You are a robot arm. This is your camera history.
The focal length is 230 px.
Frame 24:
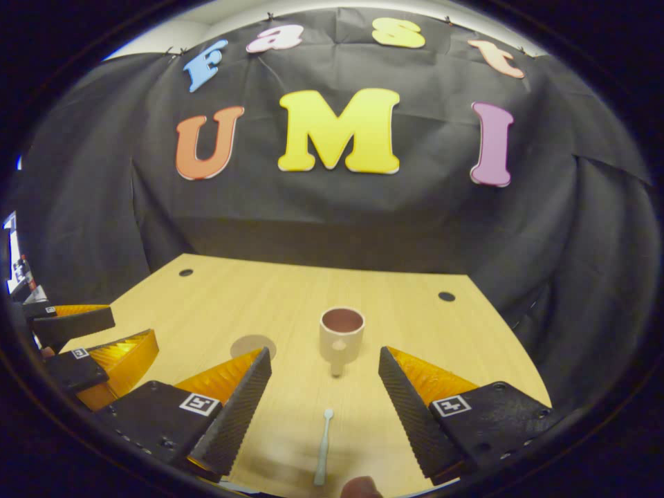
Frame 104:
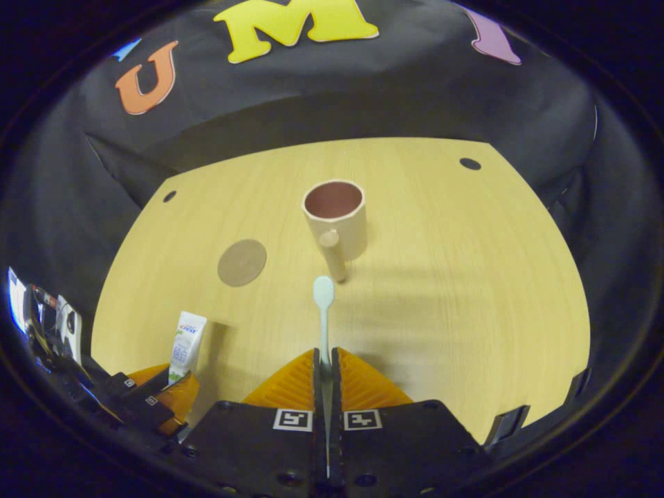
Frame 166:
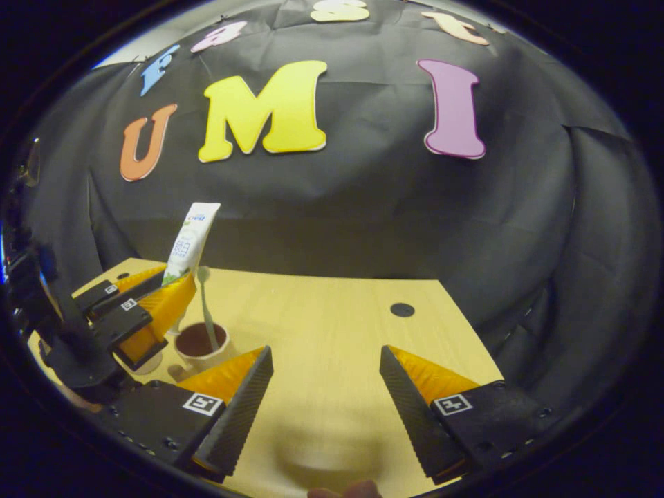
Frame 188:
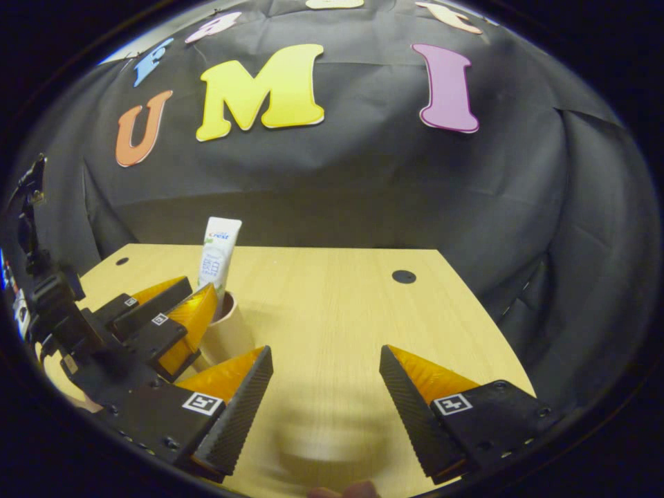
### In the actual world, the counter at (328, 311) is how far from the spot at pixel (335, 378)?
13.1 cm

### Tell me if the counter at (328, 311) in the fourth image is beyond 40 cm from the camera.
no

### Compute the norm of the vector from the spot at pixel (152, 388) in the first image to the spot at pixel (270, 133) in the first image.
73.2 cm

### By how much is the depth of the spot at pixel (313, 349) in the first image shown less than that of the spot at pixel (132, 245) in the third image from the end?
8.6 cm

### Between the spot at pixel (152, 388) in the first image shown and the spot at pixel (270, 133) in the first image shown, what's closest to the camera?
the spot at pixel (152, 388) in the first image shown

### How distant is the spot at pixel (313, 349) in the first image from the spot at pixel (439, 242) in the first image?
51.5 cm

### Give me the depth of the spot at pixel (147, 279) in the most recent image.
39.2 cm

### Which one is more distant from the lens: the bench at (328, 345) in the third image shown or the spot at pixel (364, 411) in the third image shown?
the bench at (328, 345) in the third image shown

